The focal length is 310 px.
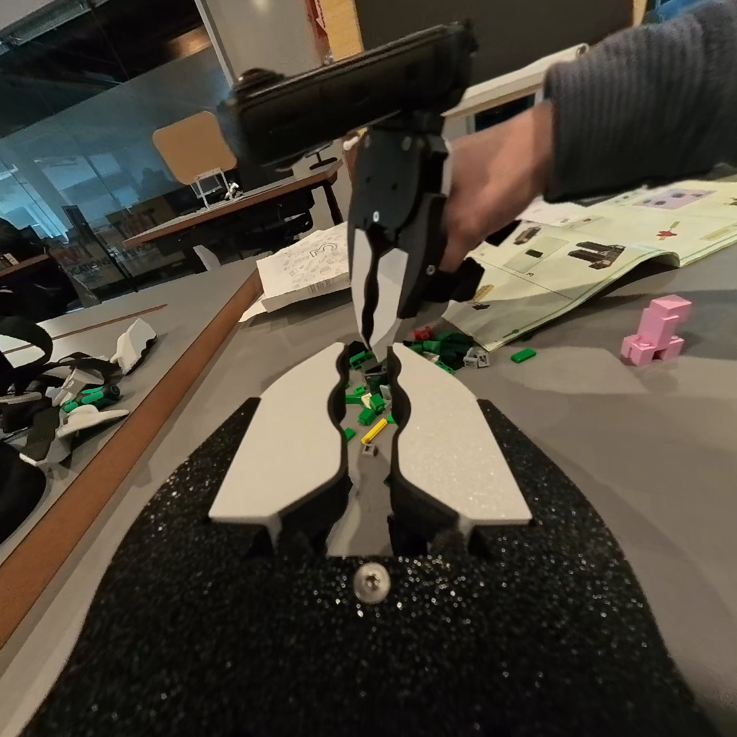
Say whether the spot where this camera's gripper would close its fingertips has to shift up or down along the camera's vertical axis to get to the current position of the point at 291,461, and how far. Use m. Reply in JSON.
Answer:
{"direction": "down", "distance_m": 0.031}

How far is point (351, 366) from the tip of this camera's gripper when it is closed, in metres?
0.140

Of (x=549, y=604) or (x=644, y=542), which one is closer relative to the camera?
(x=549, y=604)

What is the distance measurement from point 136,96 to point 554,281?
4622mm

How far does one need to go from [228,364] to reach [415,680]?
1.196 ft

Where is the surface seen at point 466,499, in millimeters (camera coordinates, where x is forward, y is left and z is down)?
(67, -21, 28)

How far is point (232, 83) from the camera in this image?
3.008 metres

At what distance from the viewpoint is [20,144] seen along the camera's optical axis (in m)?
3.366

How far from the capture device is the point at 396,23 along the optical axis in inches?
14.01

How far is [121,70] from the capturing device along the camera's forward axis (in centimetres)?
300.0

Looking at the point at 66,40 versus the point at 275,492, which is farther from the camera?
the point at 66,40

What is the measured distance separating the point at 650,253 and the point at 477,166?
18.6 cm

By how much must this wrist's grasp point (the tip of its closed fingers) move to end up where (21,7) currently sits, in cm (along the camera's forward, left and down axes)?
(249.6, 296.4, -307.6)

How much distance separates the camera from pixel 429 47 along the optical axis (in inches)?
5.42

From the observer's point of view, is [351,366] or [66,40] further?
[66,40]

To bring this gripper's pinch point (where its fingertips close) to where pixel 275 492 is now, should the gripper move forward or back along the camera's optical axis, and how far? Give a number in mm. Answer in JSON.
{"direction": "back", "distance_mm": 76}

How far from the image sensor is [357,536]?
0.166 metres

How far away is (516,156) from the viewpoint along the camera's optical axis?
17.6 centimetres

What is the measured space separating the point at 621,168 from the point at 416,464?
20.1 cm

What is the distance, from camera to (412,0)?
34.7cm

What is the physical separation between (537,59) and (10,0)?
15.810ft

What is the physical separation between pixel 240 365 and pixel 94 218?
16.722 ft

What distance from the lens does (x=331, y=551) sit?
6.44 inches

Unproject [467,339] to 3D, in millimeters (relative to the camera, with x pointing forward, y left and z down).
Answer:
(259, -83, -25)

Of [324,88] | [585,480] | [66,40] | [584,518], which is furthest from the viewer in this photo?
[66,40]

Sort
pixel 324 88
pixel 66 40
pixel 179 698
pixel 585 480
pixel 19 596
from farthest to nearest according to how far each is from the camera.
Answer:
pixel 66 40 > pixel 19 596 > pixel 585 480 > pixel 324 88 > pixel 179 698

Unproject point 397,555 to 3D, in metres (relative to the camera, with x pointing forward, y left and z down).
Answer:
(0.153, -0.014, 0.092)
